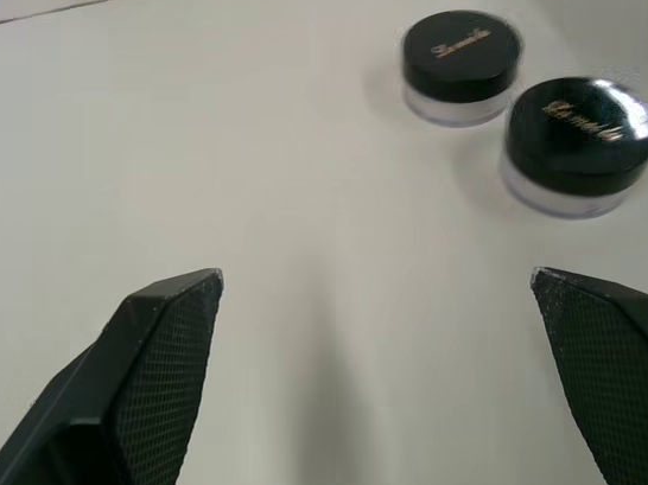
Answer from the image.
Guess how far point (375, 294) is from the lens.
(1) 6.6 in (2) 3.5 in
1
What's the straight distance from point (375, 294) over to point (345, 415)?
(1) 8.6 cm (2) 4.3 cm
2
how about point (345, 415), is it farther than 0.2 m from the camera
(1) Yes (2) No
2
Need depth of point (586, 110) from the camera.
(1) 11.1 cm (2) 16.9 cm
2
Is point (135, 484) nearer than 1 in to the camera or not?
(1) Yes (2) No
2
